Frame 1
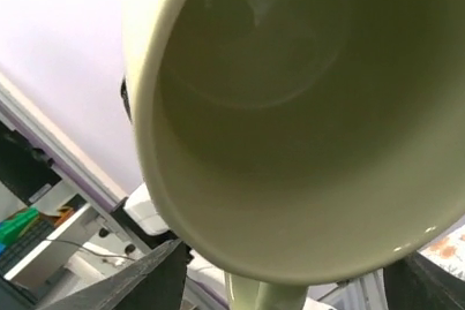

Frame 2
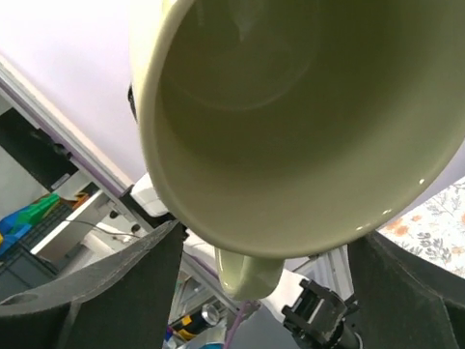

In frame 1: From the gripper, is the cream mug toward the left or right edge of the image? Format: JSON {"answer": "right"}
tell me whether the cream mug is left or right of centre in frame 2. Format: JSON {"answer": "right"}
